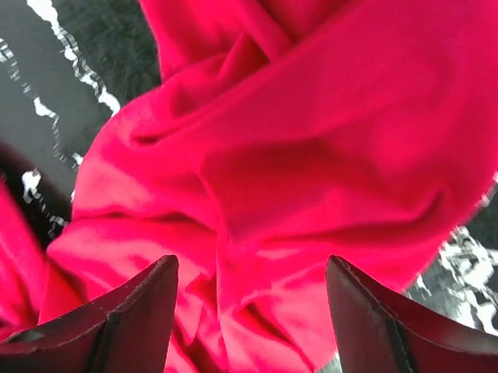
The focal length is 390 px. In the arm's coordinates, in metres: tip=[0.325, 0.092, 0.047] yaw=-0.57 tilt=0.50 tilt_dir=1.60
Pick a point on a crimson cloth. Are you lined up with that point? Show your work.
Crimson cloth: pixel (326, 117)
Where the gripper would land: (261, 247)
Gap right in the picture ≈ 0.023 m
Gap up in the picture ≈ 0.053 m
Picture right, in the arm's axes = (cos(yaw), sin(yaw)) = (cos(-0.57), sin(-0.57)) = (0.842, -0.540)
Picture up, in the arm's axes = (-sin(yaw), cos(yaw)) = (0.540, 0.842)
Move = gap right * picture right + gap up * picture up = 0.023 * (0.842, -0.540) + 0.053 * (0.540, 0.842) = (0.048, 0.032) m
Target = tip + move = (0.325, 0.092) + (0.048, 0.032) = (0.373, 0.124) m
Length of the move = sqrt(0.048^2 + 0.032^2) = 0.058 m
Lined up (within 0.02 m)? 0.058 >= 0.02, so no
